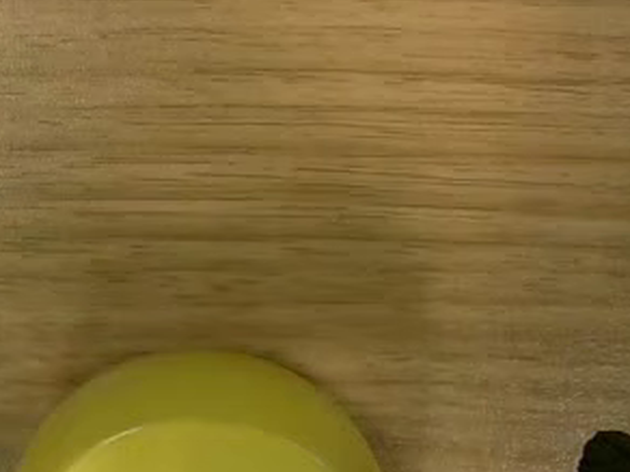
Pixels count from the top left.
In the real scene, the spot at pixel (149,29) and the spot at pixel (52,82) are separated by 1.4cm, point to point.
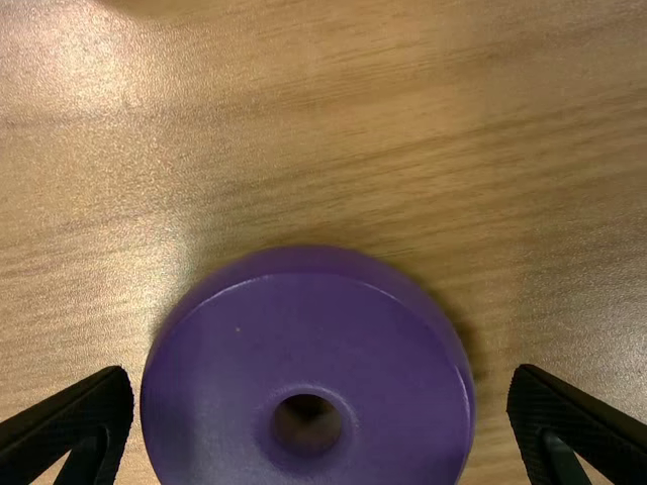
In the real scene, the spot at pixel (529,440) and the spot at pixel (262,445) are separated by 5.9cm, point to point.
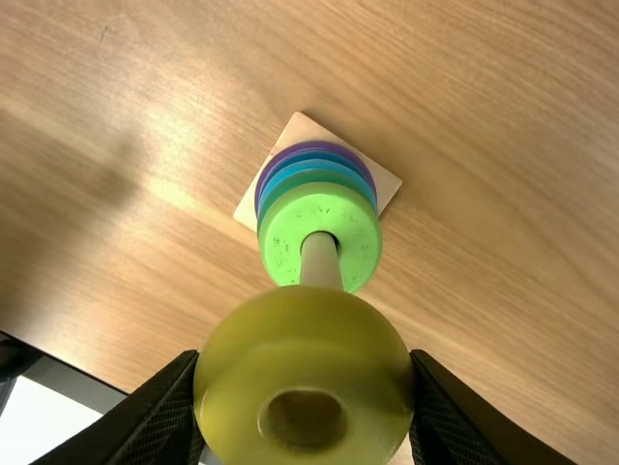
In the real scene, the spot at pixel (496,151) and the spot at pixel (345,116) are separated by 10.8cm, point to point.
